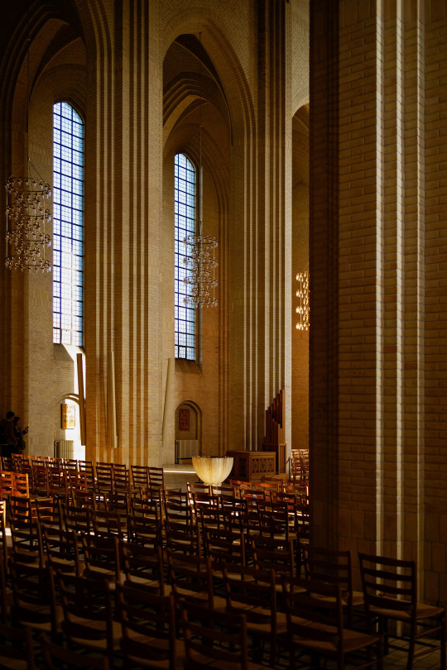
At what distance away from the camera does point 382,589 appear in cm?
554

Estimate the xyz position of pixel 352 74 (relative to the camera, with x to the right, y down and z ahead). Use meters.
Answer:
(1.31, -2.65, 7.11)

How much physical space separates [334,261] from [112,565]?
3.68 m

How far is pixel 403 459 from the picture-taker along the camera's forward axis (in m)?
6.80

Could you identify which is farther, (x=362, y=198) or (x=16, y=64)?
(x=16, y=64)

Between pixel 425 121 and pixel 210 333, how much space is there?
24584 mm

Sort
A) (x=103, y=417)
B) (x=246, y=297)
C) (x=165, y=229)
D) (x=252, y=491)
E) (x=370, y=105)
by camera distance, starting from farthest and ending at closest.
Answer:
(x=165, y=229) → (x=246, y=297) → (x=103, y=417) → (x=252, y=491) → (x=370, y=105)

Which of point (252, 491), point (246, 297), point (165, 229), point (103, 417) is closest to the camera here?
point (252, 491)

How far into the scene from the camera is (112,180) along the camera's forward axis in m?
17.5

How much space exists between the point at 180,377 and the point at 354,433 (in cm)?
2286

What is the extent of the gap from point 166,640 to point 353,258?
398 centimetres

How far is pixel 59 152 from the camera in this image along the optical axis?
83.6 ft

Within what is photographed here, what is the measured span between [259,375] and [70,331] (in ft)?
25.9

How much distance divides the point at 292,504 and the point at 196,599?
4858 millimetres

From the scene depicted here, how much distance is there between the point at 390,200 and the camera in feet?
22.7

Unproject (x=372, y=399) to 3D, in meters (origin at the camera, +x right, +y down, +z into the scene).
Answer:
(1.44, 0.62, 6.82)

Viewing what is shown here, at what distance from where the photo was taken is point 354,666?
5.36 m

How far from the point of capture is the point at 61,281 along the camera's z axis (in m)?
25.4

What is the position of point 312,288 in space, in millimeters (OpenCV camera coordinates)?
(966, -508, 7609)

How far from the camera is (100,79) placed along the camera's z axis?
57.3ft

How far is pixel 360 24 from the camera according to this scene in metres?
7.06

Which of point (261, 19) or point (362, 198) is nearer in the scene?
point (362, 198)
